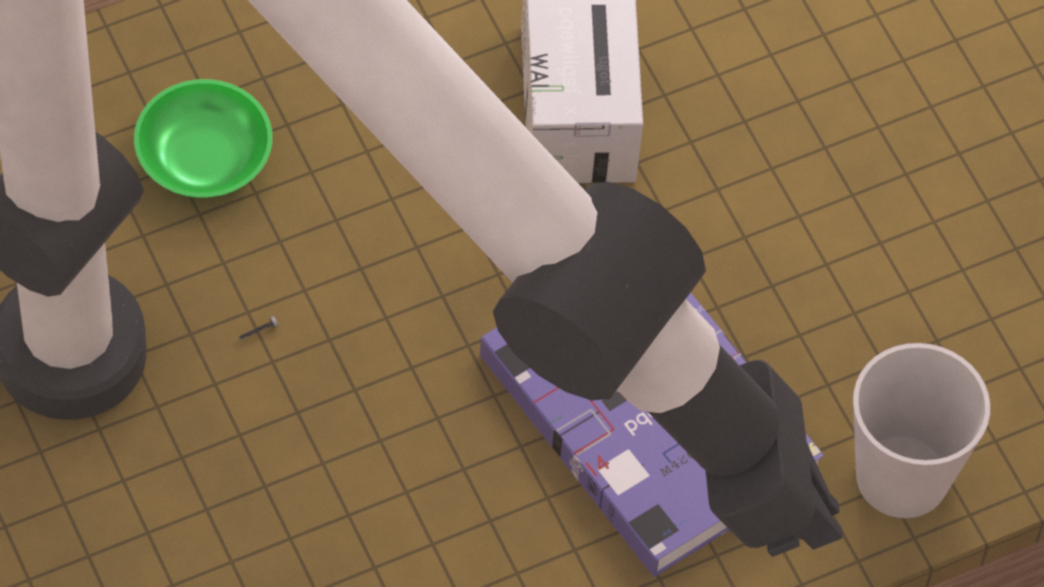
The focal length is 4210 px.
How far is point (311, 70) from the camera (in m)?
2.764
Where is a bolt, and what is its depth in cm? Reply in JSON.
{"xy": [256, 330], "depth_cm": 266.3}
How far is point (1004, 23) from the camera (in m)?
2.804
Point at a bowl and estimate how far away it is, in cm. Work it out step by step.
Location: (203, 138)
Opposite edges: (134, 138), (271, 138)
Size in pixels = 271 − 134 = 137 px
Physical size ≈ 8.8 cm
Distance = focal length × physical size / size in pixels = 4210 × 8.8 / 137 = 270.4 cm
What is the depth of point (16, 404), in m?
2.635
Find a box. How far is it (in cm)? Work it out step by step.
Location: (584, 86)
Opposite edges: (524, 93), (640, 88)
Size in pixels = √((640 − 524)² + (93 − 88)²) = 116 px
Physical size ≈ 7.4 cm
Distance = focal length × physical size / size in pixels = 4210 × 7.4 / 116 = 268.6 cm
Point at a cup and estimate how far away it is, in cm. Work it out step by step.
Location: (916, 426)
Opposite edges: (854, 393), (965, 461)
Size in pixels = √((965 − 854)² + (461 − 393)²) = 130 px
Physical size ≈ 8.0 cm
Distance = focal length × physical size / size in pixels = 4210 × 8.0 / 130 = 259.1 cm
